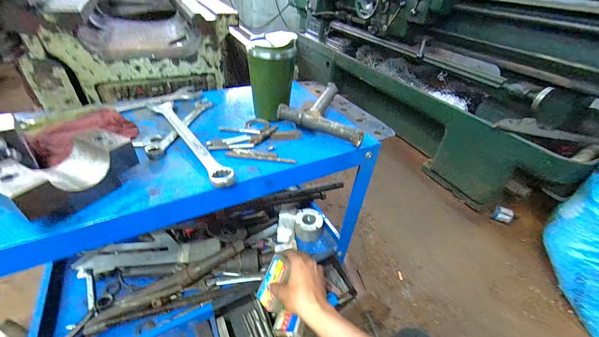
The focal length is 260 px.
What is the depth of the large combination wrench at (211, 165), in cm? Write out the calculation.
Opposite edges: (162, 103), (230, 186)
Actual span parallel to the image plane ≈ 17.8 cm
Span in pixels = √((230 - 162)² + (186 - 103)²) = 107 px
Distance = focal length · actual span / span in pixels = 260 · 17.8 / 107 = 43.3 cm
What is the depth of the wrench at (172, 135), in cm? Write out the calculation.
Opposite edges: (148, 156), (211, 102)
Actual span parallel to the image plane ≈ 15.3 cm
Span in pixels = √((211 - 148)² + (156 - 102)²) = 83 px
Distance = focal length · actual span / span in pixels = 260 · 15.3 / 83 = 47.9 cm
